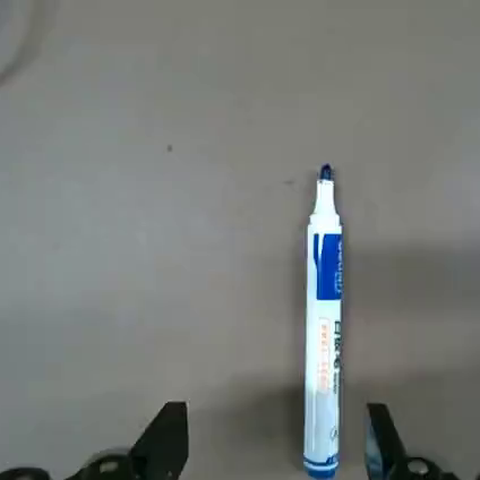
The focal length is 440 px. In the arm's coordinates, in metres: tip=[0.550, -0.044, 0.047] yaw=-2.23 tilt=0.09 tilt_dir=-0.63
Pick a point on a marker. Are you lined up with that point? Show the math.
Marker: at (325, 226)
Where the gripper would land: (284, 386)
Gap right in the picture ≈ 0.018 m
Gap up in the picture ≈ 0.071 m
Picture right, in the arm's axes = (cos(yaw), sin(yaw)) = (cos(-2.23), sin(-2.23)) = (-0.612, -0.790)
Picture up, in the arm's axes = (-sin(yaw), cos(yaw)) = (0.790, -0.612)
Move = gap right · picture right + gap up · picture up = 0.018 · (-0.612, -0.790) + 0.071 · (0.790, -0.612) = (0.045, -0.058) m
Goal = tip + move = (0.550, -0.044) + (0.045, -0.058) = (0.595, -0.102) m
Distance to move = √(0.045² + (-0.058)²) = 0.073 m
Lined up (within 0.02 m)? 0.073 ≥ 0.02, so no
